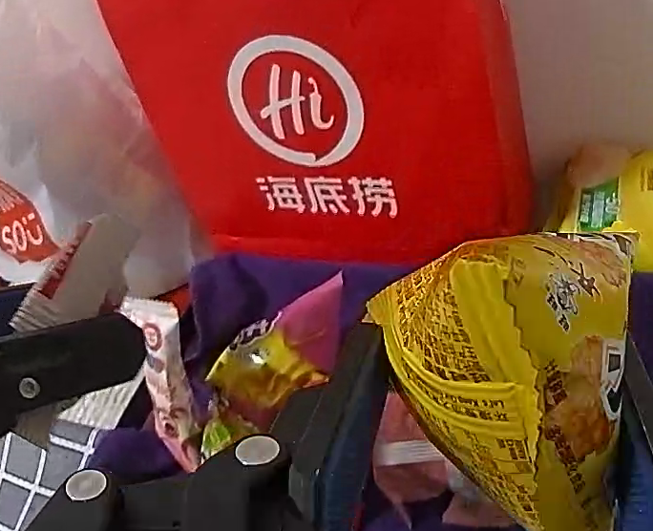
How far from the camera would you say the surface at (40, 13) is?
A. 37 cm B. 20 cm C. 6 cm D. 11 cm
A. 37 cm
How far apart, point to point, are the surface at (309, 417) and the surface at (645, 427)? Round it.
5 cm.
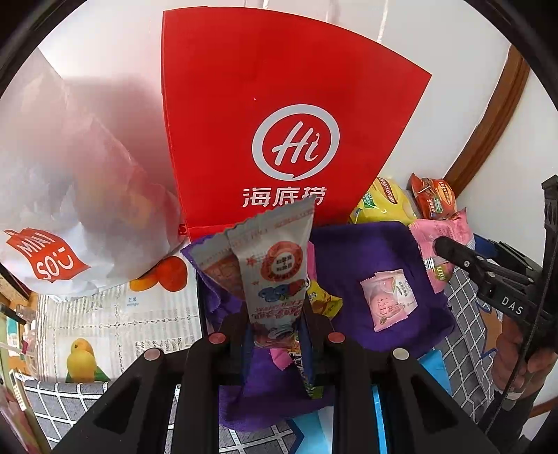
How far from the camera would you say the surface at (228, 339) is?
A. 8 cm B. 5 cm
A. 8 cm
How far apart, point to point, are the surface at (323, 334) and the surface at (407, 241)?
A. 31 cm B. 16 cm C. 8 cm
A. 31 cm
